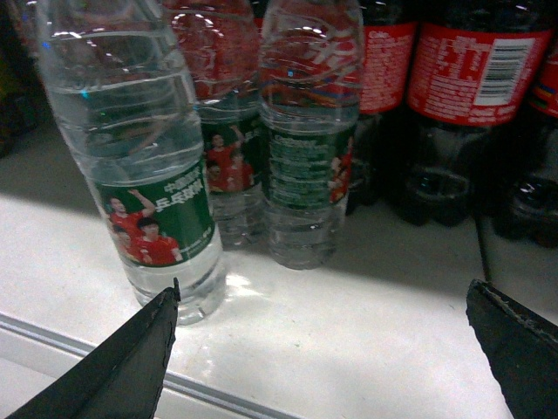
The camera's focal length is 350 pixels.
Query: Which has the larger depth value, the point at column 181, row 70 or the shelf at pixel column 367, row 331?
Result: The shelf at pixel column 367, row 331 is further.
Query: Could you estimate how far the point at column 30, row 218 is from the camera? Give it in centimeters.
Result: Close to 32.5 cm.
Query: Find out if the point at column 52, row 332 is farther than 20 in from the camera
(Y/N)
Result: N.
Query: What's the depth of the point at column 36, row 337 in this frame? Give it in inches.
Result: The depth is 9.2 in.
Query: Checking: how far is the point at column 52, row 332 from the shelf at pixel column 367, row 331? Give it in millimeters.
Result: They're about 212 mm apart.
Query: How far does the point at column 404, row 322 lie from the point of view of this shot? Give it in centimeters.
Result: Looks like 24.1 cm.
